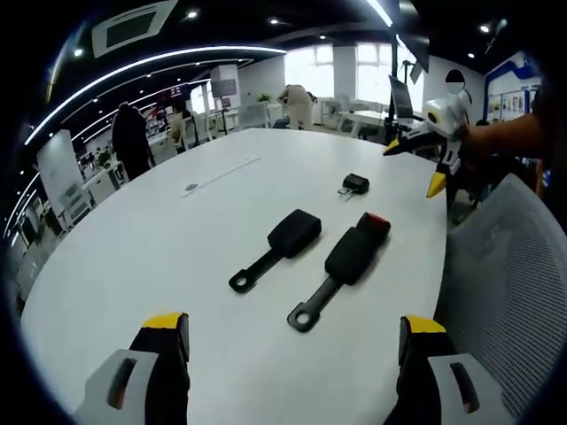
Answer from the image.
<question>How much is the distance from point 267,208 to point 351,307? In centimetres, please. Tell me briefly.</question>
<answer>The vector from point 267,208 to point 351,307 has a length of 23.6 cm.</answer>
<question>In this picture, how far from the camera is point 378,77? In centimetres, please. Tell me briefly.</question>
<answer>The depth of point 378,77 is 301.5 cm.</answer>
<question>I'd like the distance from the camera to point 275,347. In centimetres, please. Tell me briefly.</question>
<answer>The distance between the lens and point 275,347 is 16.9 cm.</answer>
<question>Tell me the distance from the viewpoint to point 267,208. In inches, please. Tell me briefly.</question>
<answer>The distance between the lens and point 267,208 is 14.0 in.</answer>
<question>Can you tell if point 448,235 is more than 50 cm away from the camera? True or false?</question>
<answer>False.</answer>
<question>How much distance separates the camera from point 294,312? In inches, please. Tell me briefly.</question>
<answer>In camera coordinates, point 294,312 has a depth of 7.7 in.</answer>
